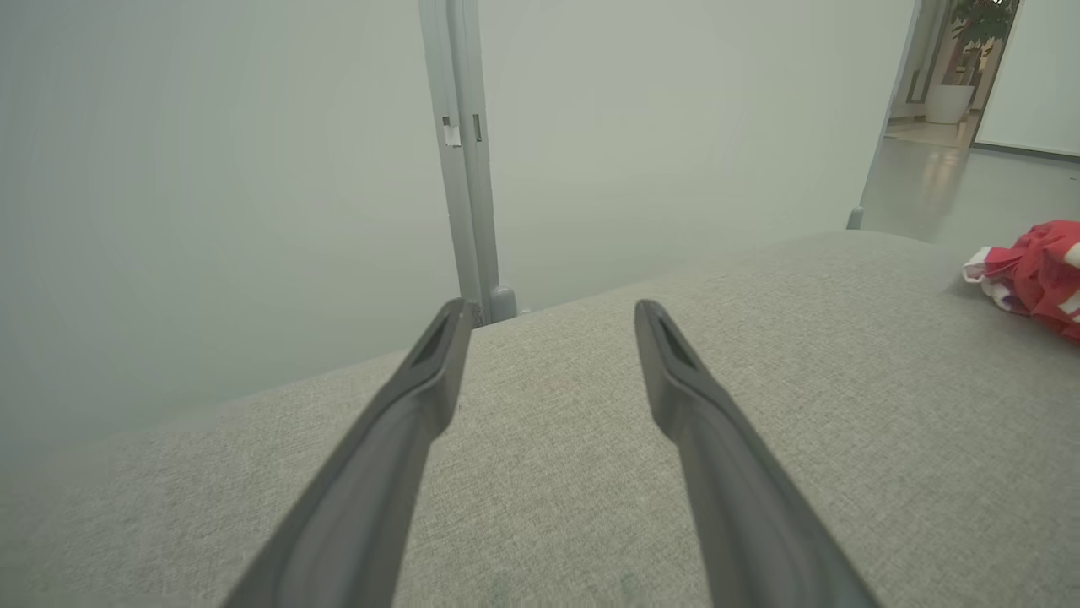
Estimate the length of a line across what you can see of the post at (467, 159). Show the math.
True size ≈ 6.9 cm
Edge pixels: (441, 163), (489, 157)
Size in pixels = √((489 − 441)² + (163 − 157)²) = 48 px
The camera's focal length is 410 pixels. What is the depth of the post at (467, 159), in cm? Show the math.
Depth = focal length × true size ÷ size in pixels = 410 × 6.9 ÷ 48 = 58.9 cm
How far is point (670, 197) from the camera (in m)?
0.750
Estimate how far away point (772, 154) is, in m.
0.820
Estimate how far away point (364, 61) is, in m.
0.459
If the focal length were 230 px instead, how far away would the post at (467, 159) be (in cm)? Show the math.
Depth = focal length × true size ÷ size in pixels = 230 × 6.9 ÷ 48 = 33.1 cm
